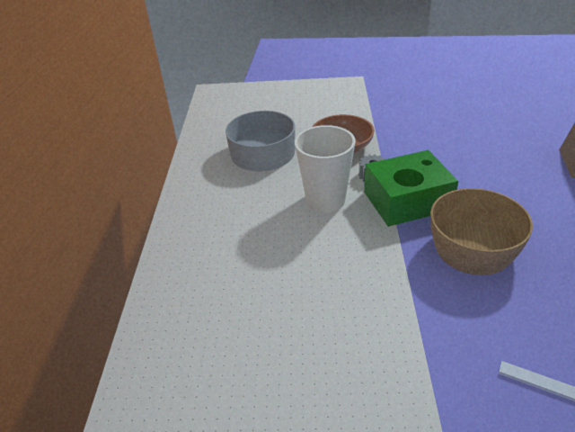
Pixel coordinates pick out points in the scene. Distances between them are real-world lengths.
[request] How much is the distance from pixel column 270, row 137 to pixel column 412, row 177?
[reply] 24 centimeters.
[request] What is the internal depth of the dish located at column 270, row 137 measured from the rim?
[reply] 3 centimeters.
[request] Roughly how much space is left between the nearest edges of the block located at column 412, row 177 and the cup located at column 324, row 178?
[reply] 2 centimeters.
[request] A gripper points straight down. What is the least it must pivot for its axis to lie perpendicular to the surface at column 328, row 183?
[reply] 83°.
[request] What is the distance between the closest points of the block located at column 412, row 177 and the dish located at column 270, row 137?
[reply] 12 centimeters.
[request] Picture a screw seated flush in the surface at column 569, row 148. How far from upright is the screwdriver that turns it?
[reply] 79°.
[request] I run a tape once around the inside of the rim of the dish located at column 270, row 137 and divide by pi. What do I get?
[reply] 9 centimeters.
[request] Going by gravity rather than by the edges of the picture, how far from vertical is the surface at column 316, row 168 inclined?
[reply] 7°.
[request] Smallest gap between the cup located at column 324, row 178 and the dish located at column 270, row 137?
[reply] 7 centimeters.
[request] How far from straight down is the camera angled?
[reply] 50°.
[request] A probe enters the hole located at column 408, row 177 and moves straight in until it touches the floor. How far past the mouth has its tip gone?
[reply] 2 centimeters.
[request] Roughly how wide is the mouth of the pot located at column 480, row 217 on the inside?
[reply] 10 centimeters.
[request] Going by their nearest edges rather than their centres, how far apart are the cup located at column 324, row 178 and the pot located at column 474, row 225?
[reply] 10 centimeters.
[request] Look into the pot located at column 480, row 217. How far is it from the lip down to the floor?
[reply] 4 centimeters.
